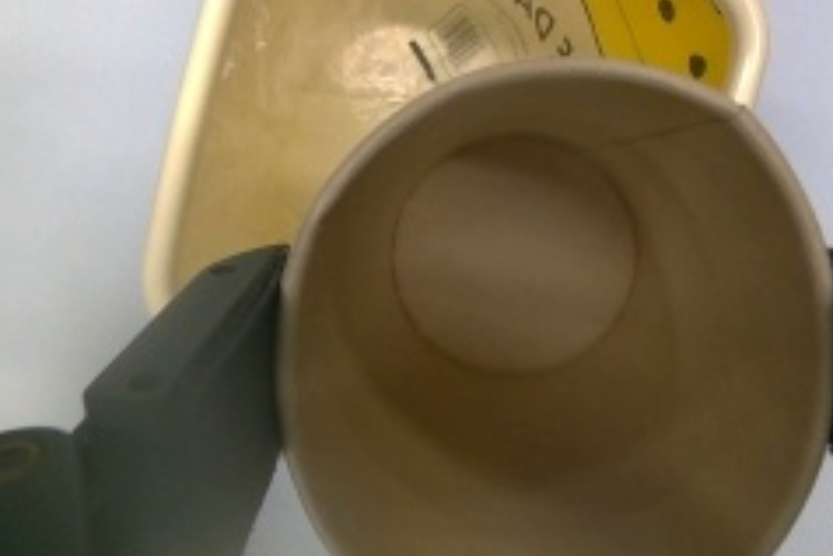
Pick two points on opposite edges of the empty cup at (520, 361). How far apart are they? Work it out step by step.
Real size ~ 6.3 cm
Opposite edges: (281, 361), (831, 361)
Apparent size = 831 - 281 = 550 px
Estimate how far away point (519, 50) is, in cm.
32.9
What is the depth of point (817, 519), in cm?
40.0
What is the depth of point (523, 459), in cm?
12.9
